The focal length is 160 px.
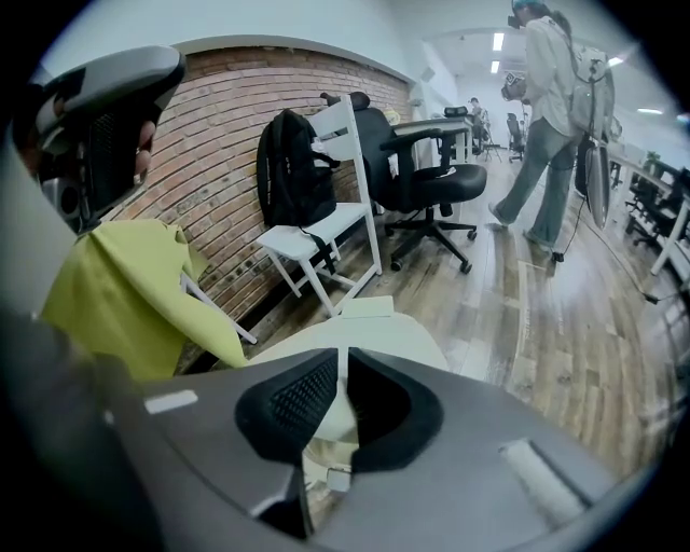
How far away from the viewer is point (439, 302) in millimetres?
686

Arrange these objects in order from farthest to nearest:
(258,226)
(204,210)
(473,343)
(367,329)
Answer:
(258,226) → (204,210) → (473,343) → (367,329)

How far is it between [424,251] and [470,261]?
0.283m

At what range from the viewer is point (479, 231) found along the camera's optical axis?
38.01 inches

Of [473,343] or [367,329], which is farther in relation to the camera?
[473,343]

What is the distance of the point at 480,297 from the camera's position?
634 mm

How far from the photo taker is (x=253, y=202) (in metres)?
0.723

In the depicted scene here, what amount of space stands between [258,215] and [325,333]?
745 mm

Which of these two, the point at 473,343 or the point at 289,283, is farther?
the point at 289,283

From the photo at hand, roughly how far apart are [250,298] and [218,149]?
773mm

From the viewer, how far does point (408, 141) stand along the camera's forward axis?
1.493 ft

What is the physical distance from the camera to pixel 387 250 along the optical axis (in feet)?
3.505

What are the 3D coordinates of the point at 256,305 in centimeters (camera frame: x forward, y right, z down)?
(87.6, -52.7, 21.1)

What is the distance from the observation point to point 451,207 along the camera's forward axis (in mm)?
768

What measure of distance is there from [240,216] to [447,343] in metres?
1.075

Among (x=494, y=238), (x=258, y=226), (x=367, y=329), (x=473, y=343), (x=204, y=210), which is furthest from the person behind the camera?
(x=494, y=238)

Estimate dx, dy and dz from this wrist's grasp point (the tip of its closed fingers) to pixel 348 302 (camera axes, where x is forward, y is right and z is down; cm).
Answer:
(22.6, 1.3, 1.5)

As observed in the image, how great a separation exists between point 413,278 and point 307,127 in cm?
85.6

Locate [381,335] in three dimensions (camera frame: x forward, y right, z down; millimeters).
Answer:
(260, 60, 112)

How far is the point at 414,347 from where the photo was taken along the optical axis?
0.233m

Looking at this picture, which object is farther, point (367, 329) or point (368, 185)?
point (368, 185)

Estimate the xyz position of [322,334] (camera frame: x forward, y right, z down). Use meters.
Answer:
(0.286, -0.042, 0.120)

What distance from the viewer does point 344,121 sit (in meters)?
0.480

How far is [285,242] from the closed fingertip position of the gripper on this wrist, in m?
0.541

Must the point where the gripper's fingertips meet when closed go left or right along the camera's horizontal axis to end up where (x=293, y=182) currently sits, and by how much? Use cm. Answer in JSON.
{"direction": "left", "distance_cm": 20.2}

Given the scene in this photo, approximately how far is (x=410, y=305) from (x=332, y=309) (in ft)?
1.177

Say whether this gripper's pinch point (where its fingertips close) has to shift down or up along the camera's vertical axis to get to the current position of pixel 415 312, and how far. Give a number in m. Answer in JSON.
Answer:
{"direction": "down", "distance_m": 0.138}
